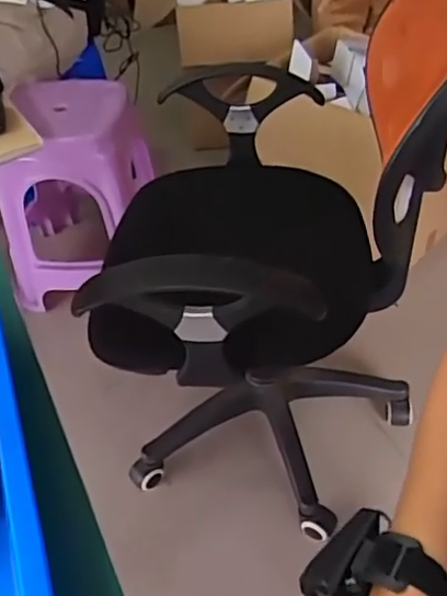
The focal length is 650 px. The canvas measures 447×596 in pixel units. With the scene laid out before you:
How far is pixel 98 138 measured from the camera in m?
1.38

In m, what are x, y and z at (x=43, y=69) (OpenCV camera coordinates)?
(-0.418, -0.531, 1.544)

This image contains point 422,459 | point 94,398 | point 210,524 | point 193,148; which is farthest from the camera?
point 193,148

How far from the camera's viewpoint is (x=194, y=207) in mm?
1203

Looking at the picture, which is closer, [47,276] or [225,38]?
[47,276]

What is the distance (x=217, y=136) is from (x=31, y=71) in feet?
2.16

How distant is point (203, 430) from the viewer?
126.3 cm

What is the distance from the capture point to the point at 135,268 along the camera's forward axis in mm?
755

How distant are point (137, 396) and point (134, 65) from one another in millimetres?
940

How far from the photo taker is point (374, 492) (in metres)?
1.47

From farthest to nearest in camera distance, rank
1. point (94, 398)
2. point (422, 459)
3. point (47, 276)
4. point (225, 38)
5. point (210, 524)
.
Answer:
1. point (225, 38)
2. point (47, 276)
3. point (94, 398)
4. point (210, 524)
5. point (422, 459)

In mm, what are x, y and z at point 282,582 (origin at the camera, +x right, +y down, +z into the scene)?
(100, 485, 1092)

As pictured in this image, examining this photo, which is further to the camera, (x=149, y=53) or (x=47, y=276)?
(x=149, y=53)

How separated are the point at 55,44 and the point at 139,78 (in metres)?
0.32

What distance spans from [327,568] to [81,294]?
46.1 centimetres

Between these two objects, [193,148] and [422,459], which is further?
[193,148]

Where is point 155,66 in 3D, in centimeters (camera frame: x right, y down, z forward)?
(-19.0, -64.9, 183.9)

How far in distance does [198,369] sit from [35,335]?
737mm

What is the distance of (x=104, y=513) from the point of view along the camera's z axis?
1.20 meters

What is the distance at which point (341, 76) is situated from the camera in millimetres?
1493

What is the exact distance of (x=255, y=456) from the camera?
123.1 centimetres

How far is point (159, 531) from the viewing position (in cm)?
117.5

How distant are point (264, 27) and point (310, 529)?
52.82 inches
